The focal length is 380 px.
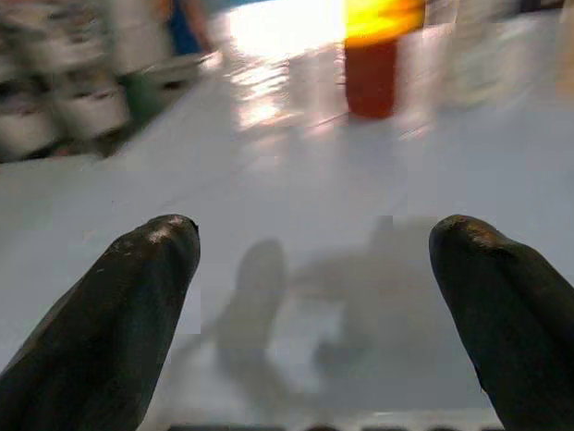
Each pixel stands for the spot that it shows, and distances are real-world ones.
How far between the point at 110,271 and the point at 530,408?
79mm

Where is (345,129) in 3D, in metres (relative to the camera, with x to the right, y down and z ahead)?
(0.052, -0.078, 0.336)

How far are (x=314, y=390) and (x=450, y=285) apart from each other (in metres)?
0.078

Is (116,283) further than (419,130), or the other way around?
(419,130)

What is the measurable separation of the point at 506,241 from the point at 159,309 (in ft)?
0.235

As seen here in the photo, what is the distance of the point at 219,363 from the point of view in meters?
0.158

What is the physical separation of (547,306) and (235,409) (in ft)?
0.393

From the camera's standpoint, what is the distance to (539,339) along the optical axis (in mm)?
61

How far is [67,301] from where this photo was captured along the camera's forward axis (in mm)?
63

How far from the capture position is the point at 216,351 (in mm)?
162

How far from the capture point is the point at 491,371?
7.5cm

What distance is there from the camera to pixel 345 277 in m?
0.178

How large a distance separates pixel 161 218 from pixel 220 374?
0.093m

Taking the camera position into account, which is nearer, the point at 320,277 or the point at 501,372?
the point at 501,372

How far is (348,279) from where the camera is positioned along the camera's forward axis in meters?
0.176

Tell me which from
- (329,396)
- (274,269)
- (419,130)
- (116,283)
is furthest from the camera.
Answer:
(419,130)

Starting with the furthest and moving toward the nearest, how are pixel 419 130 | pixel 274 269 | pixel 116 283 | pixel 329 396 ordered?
1. pixel 419 130
2. pixel 274 269
3. pixel 329 396
4. pixel 116 283

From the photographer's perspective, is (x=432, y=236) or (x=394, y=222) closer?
(x=432, y=236)

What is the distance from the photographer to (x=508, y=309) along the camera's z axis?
68 millimetres

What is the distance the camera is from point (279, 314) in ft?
0.559

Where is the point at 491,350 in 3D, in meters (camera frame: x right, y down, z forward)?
(0.041, 0.027, 0.075)

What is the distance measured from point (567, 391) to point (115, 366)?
73mm

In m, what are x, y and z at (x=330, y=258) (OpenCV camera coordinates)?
(0.022, 0.022, 0.190)
